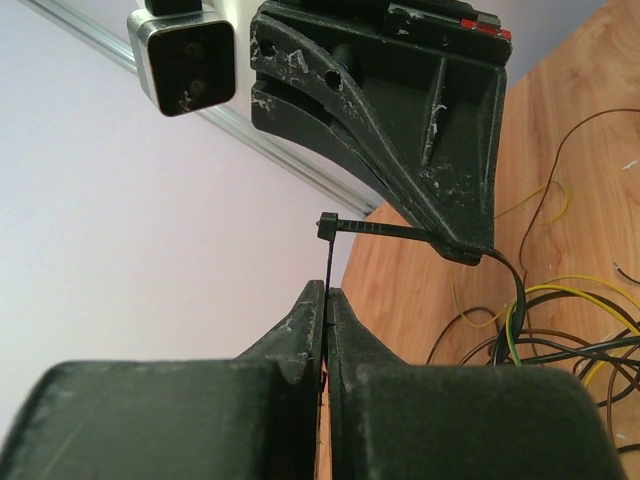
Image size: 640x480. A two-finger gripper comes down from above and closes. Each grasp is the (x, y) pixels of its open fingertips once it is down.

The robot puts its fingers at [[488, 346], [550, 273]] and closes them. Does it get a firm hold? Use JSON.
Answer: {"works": true}

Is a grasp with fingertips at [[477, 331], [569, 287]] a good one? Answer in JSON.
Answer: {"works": false, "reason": "slips"}

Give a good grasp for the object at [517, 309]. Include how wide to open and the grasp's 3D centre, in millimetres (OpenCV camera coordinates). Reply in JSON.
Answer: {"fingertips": [[486, 351], [554, 271]], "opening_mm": 86, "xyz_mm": [160, 57, 320]}

